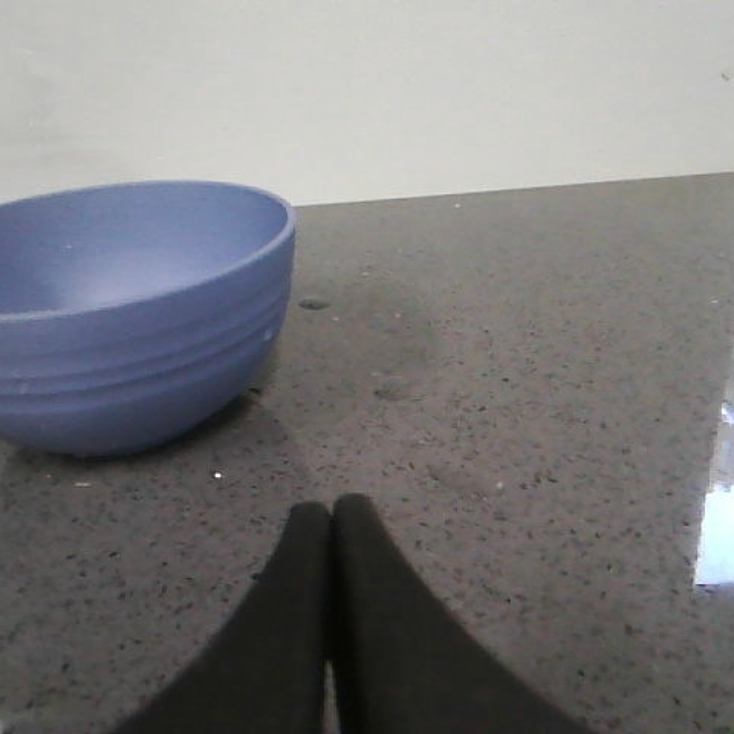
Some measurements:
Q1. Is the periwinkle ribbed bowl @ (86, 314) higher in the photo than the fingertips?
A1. yes

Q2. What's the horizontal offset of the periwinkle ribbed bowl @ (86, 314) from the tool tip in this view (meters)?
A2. 0.067 m to the left

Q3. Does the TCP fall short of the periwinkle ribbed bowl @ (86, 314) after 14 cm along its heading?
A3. no

